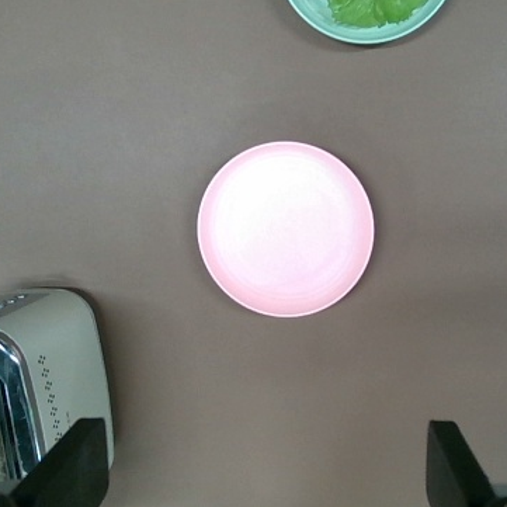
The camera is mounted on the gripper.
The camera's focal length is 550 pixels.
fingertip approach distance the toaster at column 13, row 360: 311 millimeters
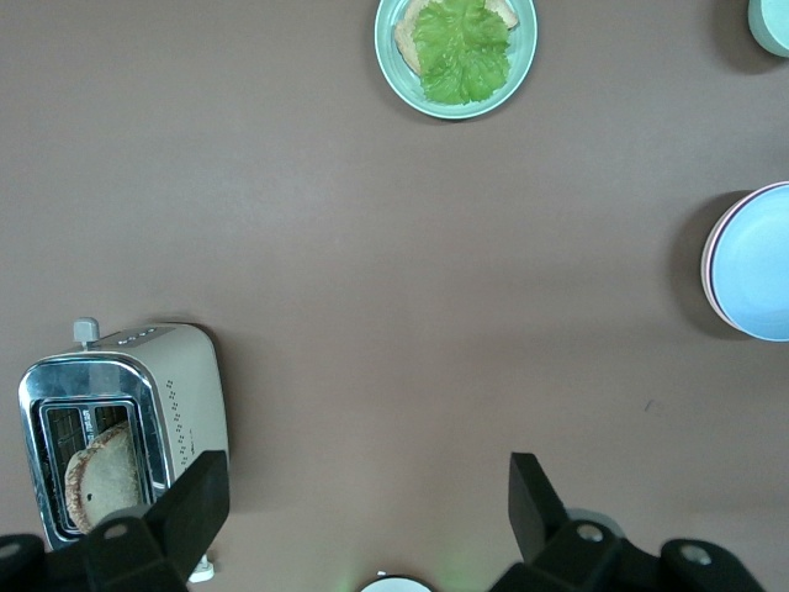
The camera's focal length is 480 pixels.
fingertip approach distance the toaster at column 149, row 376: 331 millimeters
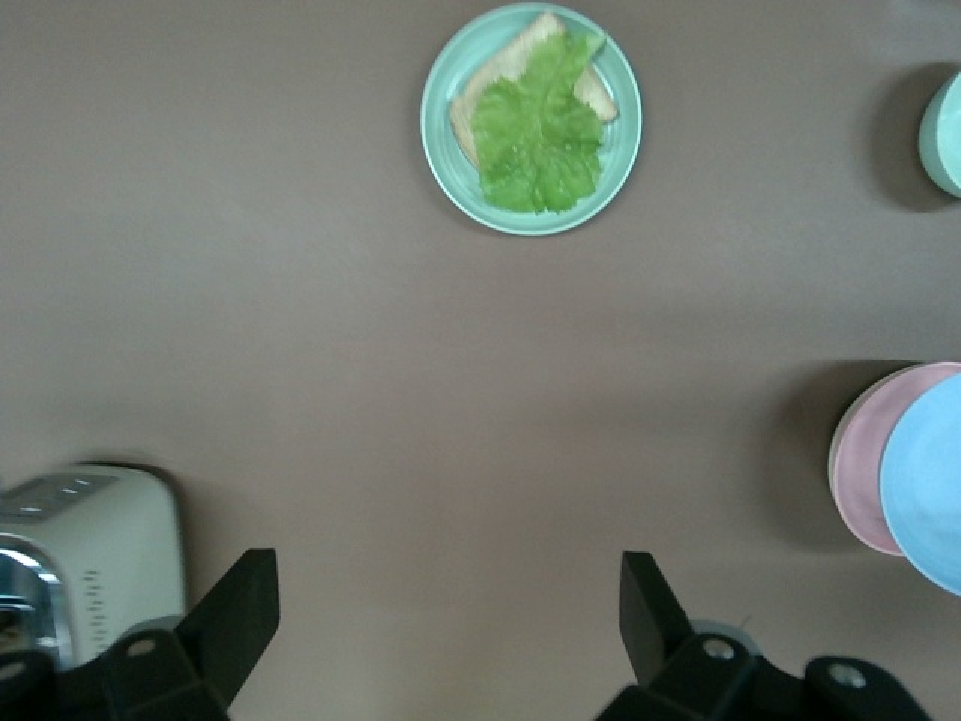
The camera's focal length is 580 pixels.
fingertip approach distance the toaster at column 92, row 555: 290 millimeters
